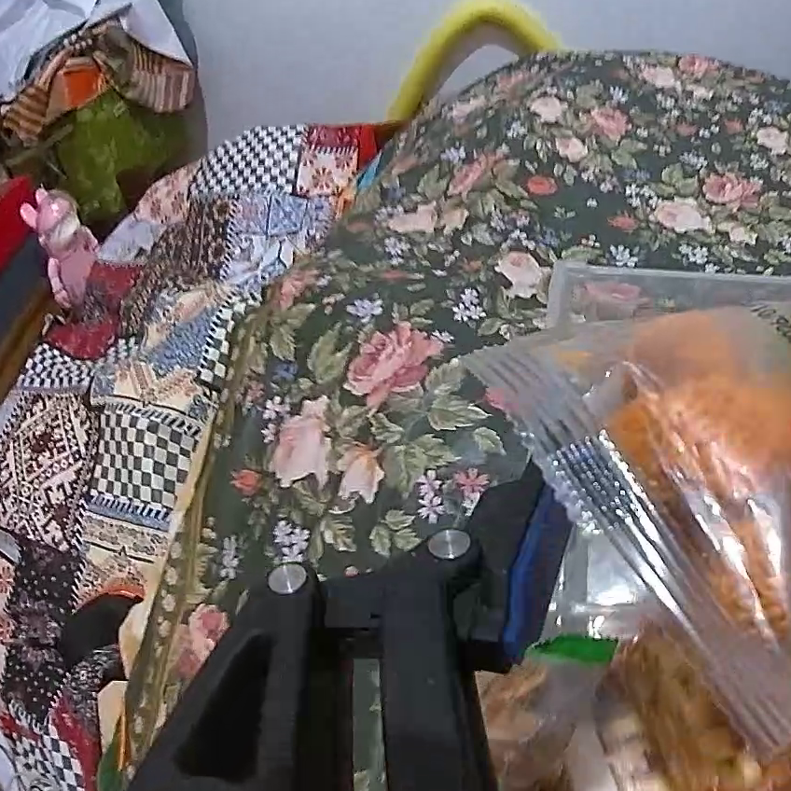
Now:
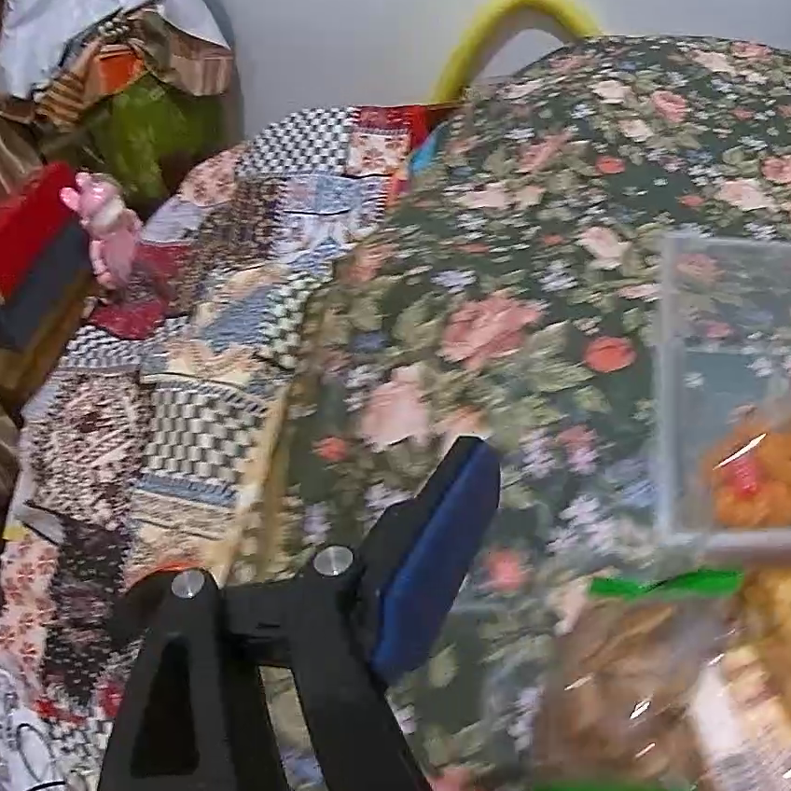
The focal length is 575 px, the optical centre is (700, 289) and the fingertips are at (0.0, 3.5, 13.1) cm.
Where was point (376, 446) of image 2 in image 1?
[284, 480]
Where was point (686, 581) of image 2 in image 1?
[561, 646]
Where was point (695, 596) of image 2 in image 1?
[568, 662]
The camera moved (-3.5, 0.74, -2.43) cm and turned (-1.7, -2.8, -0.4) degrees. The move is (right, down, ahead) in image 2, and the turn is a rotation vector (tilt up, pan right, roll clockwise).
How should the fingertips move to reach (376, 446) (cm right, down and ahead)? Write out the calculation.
Same point in image 1: (284, 480)
Lens distortion: too large to triangulate
Depth ≈ 28.1 cm
Right of the camera ≈ -18.5 cm
Down from the camera ≈ 8.9 cm
Offset = (right, down, depth) − fingertips = (-18.5, 8.9, 28.1) − (0.0, 3.5, 13.1) = (-18.5, 5.4, 15.0) cm
Between the fingers? no
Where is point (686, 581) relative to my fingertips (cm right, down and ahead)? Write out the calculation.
Same point in image 1: (561, 646)
Lens distortion: too large to triangulate
Depth ≈ 20.3 cm
Right of the camera ≈ -0.5 cm
Down from the camera ≈ 11.4 cm
Offset = (right, down, depth) − fingertips = (-0.5, 11.4, 20.3) − (0.0, 3.5, 13.1) = (-0.5, 7.9, 7.2) cm
Between the fingers? no
